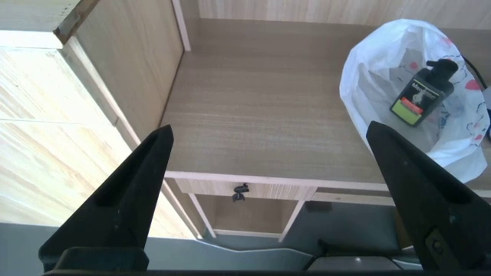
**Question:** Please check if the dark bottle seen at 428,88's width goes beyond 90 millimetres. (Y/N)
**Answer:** N

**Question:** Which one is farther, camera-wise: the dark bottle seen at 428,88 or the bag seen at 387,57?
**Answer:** the bag

